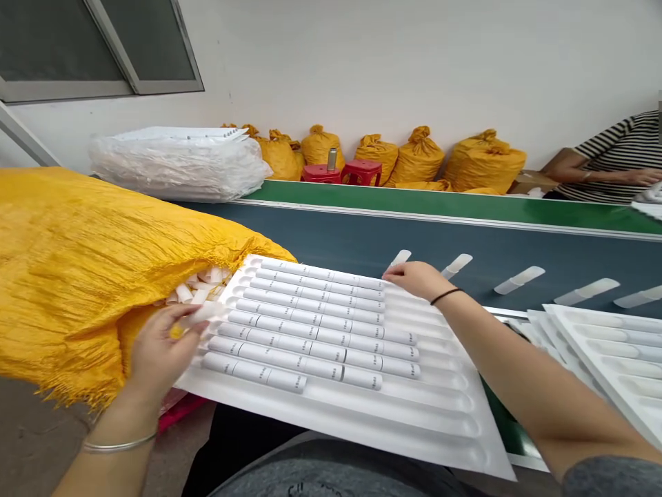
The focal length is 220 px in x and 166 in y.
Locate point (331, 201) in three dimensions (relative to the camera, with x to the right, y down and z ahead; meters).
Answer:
(-0.004, -0.265, 0.942)

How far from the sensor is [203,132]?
2.406 feet

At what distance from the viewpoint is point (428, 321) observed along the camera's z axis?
1.329ft

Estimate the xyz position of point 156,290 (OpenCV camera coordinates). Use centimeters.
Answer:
(-33.8, 10.9, 37.6)

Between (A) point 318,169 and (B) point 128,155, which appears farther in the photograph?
(A) point 318,169

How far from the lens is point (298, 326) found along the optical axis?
358 mm

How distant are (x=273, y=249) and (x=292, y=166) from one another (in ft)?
5.784

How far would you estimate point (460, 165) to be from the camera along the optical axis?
2.180 meters

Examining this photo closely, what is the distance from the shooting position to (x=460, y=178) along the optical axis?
84.82 inches

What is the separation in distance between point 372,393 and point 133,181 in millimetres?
956

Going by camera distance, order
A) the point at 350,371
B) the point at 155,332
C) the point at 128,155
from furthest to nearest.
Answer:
the point at 128,155
the point at 350,371
the point at 155,332

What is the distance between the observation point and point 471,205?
1.036 metres

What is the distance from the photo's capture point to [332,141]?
2.037 metres

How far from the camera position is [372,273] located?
0.487 meters

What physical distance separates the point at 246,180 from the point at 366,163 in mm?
1557

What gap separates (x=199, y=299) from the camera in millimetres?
387

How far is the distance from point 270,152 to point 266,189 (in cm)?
109.5

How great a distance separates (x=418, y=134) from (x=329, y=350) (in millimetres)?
2431

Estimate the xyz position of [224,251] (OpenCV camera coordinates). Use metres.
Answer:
(-0.223, 0.009, 0.426)

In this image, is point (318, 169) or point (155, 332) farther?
point (318, 169)

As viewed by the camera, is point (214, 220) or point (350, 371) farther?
point (214, 220)

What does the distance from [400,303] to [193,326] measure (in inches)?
13.84

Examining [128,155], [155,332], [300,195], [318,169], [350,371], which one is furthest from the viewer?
[318,169]
